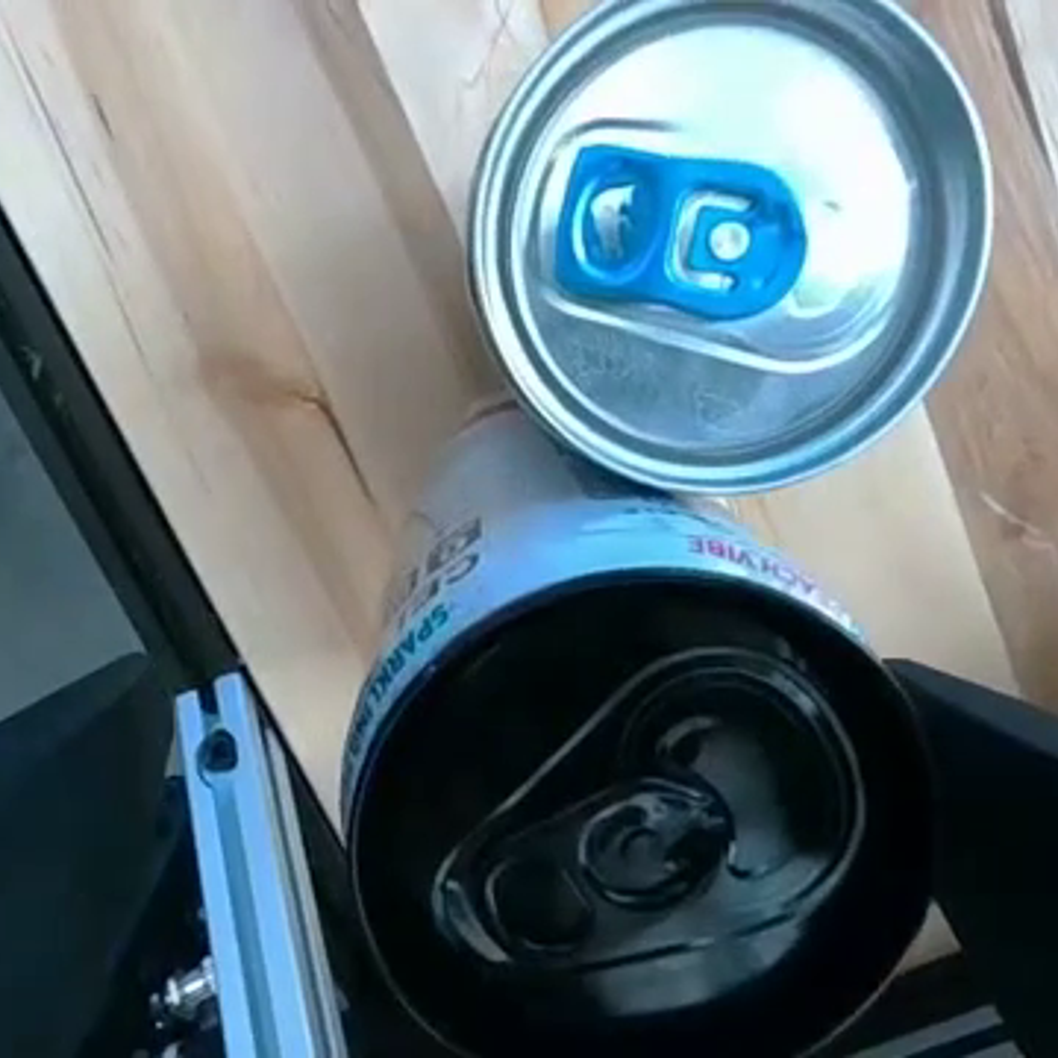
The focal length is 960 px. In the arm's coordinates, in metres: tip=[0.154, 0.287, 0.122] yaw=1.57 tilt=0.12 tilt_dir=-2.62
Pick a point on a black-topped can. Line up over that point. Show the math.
Black-topped can: at (627, 780)
Going straight down, the gripper lands at: (545, 689)
Error right in the image ~ 0.007 m
Error up in the image ~ 0.001 m
Image right, in the arm's axes = (cos(yaw), sin(yaw)) = (cos(1.57), sin(1.57)) = (0.001, 1.000)
Image up, in the arm's axes = (-sin(yaw), cos(yaw)) = (-1.000, 0.001)
Move = error right * image right + error up * image up = 0.007 * (0.001, 1.000) + 0.001 * (-1.000, 0.001) = (-0.001, 0.007) m
Target = tip + move = (0.154, 0.287) + (-0.001, 0.007) = (0.153, 0.294) m
Distance to move = sqrt((-0.001)**2 + 0.007**2) = 0.007 m
Lined up already (within 0.02 m)? 0.007 < 0.02, so yes
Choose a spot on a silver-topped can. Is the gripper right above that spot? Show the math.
Silver-topped can: at (730, 239)
Going straight down, the gripper lands at: (545, 689)
Error right in the image ~ 0.017 m
Error up in the image ~ 0.049 m
Image right, in the arm's axes = (cos(yaw), sin(yaw)) = (cos(1.57), sin(1.57)) = (0.001, 1.000)
Image up, in the arm's axes = (-sin(yaw), cos(yaw)) = (-1.000, 0.001)
Move = error right * image right + error up * image up = 0.017 * (0.001, 1.000) + 0.049 * (-1.000, 0.001) = (-0.049, 0.017) m
Target = tip + move = (0.154, 0.287) + (-0.049, 0.017) = (0.105, 0.304) m
Distance to move = sqrt((-0.049)**2 + 0.017**2) = 0.052 m
Lined up (within 0.02 m)? 0.052 >= 0.02, so no
